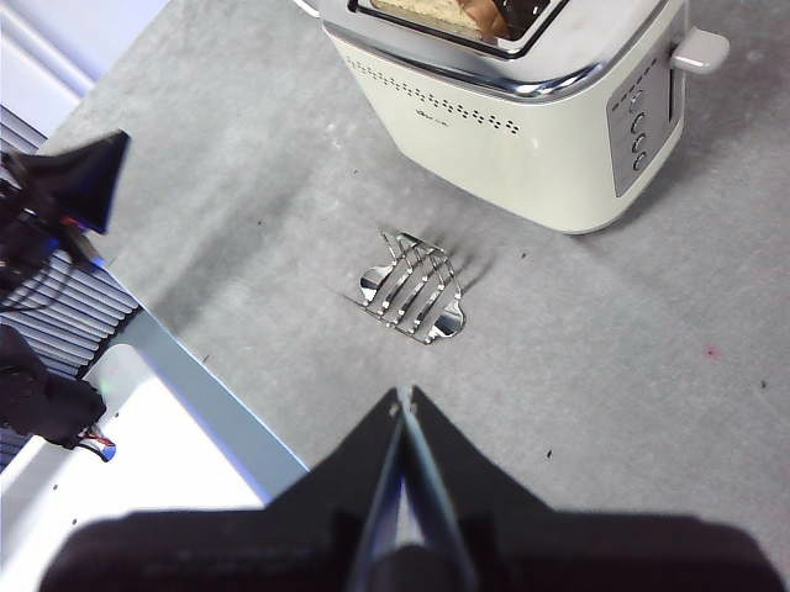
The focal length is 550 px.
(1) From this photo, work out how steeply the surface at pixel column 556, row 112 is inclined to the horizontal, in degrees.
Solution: roughly 87 degrees
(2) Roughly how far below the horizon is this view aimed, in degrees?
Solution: roughly 57 degrees
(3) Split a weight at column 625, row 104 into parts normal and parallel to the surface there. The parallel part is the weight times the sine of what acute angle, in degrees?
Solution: roughly 90 degrees
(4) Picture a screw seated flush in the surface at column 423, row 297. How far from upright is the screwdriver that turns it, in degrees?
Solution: roughly 1 degree
